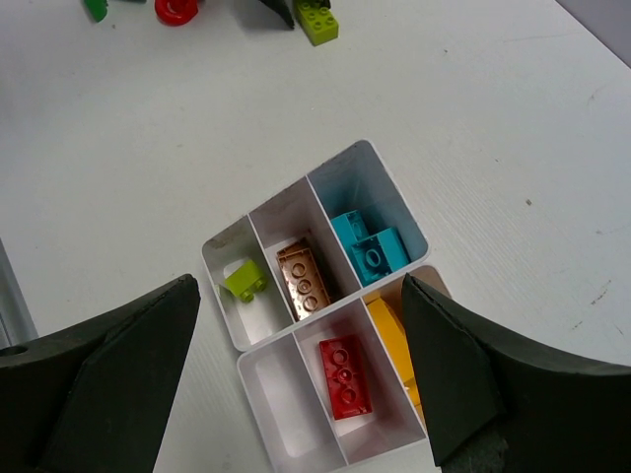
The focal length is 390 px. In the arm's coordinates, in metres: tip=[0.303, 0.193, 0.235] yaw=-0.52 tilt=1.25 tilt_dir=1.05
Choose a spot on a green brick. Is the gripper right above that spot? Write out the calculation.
Green brick: at (316, 20)
Where the gripper would land: (304, 334)
Offset right in the image ~ 0.006 m
Offset up in the image ~ 0.371 m
Image right, in the arm's axes = (cos(yaw), sin(yaw)) = (cos(-0.52), sin(-0.52)) = (0.868, -0.497)
Image up, in the arm's axes = (-sin(yaw), cos(yaw)) = (0.497, 0.868)
Move = offset right * image right + offset up * image up = 0.006 * (0.868, -0.497) + 0.371 * (0.497, 0.868) = (0.190, 0.319) m
Goal = tip + move = (0.303, 0.193) + (0.190, 0.319) = (0.493, 0.512) m
Length of the move = sqrt(0.190**2 + 0.319**2) = 0.371 m
Lined up (within 0.02 m)? 0.371 >= 0.02, so no
